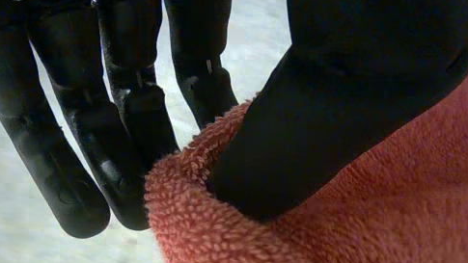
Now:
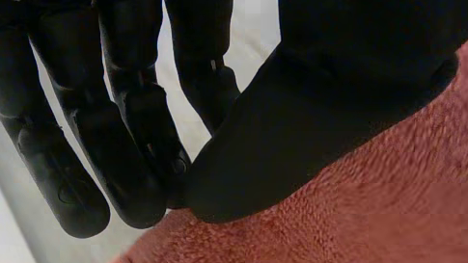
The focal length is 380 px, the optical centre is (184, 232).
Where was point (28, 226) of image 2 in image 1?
out of view
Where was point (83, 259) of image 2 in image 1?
out of view
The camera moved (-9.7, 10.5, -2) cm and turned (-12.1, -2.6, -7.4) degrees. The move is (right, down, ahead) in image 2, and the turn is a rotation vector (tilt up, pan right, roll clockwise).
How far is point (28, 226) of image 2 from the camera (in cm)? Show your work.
Same point in image 1: out of view, so can't triangulate
Depth ≈ 69.5 cm
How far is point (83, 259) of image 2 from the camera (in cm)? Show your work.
Same point in image 1: out of view, so can't triangulate
Depth ≈ 65.3 cm
